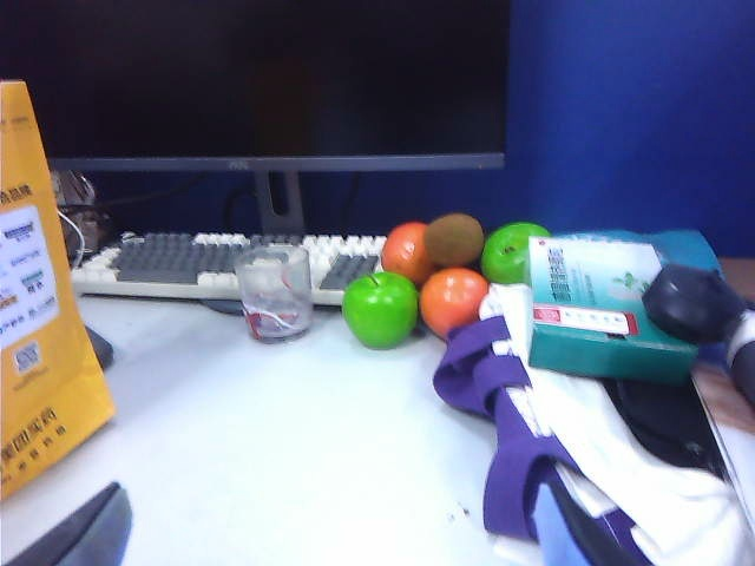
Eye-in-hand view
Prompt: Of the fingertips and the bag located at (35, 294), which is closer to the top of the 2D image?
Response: the bag located at (35, 294)

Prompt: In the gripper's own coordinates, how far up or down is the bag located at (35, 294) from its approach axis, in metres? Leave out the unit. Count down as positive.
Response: 0.126

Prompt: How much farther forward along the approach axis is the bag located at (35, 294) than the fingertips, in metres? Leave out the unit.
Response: 0.254

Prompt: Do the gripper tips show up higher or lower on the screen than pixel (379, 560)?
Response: higher

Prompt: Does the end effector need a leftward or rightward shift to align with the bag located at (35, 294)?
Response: left

